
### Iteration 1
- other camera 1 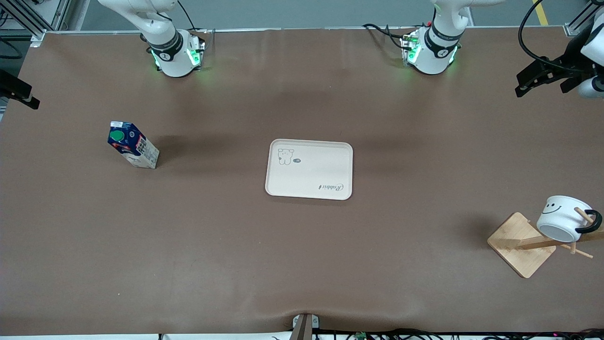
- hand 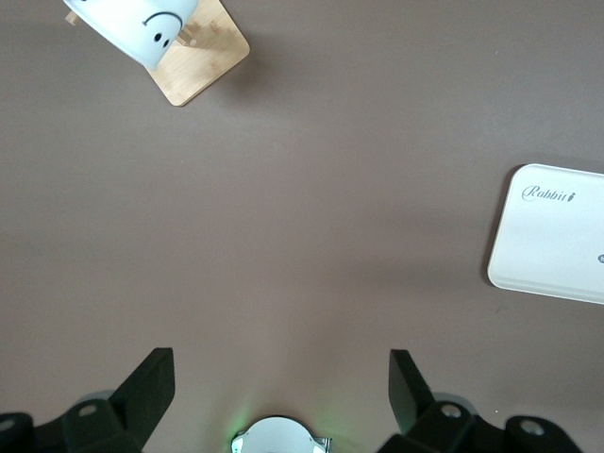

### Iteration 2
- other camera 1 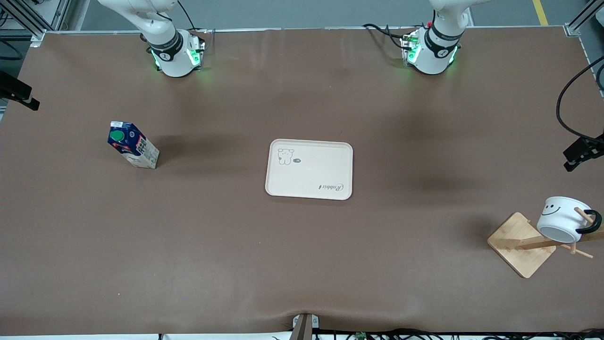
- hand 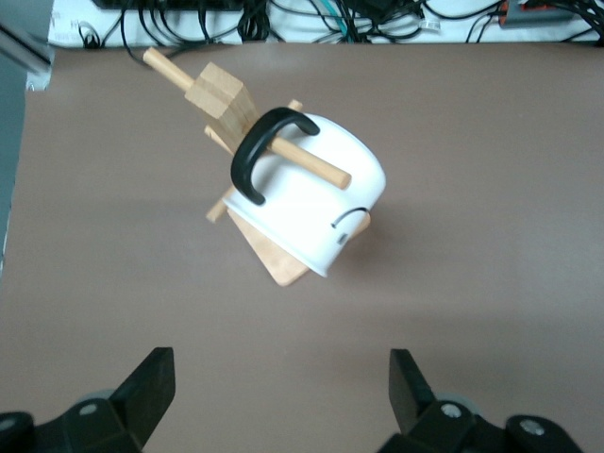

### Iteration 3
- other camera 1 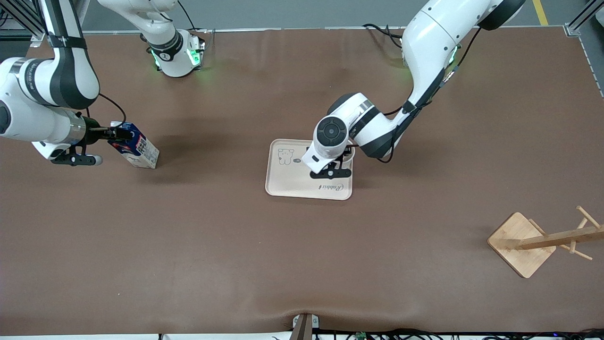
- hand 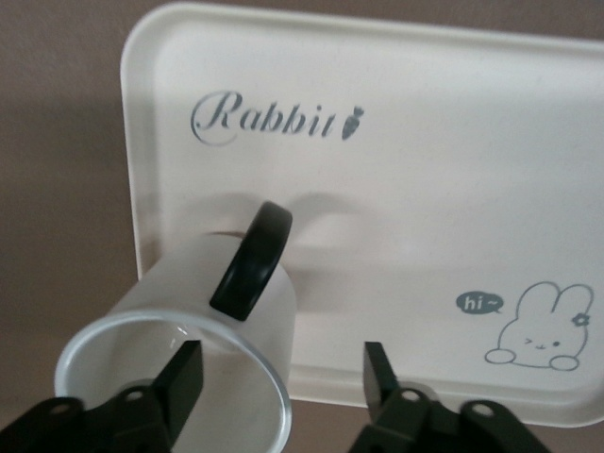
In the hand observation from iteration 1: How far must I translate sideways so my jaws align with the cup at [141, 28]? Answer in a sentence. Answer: The off-center distance of the cup at [141, 28] from the gripper centerline is 141 millimeters to the left.
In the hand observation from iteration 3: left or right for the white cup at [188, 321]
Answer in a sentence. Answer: Relative to my fingers, the white cup at [188, 321] is on my left.
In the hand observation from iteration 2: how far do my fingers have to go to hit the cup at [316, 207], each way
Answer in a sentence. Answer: I can touch the cup at [316, 207] with my fingertips by moving 18 millimeters to the right, 70 millimeters up and 78 millimeters forward.
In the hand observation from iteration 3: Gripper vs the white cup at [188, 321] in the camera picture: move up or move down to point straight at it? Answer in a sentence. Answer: Aiming the end effector at the white cup at [188, 321] requires, in the camera image, a move up.
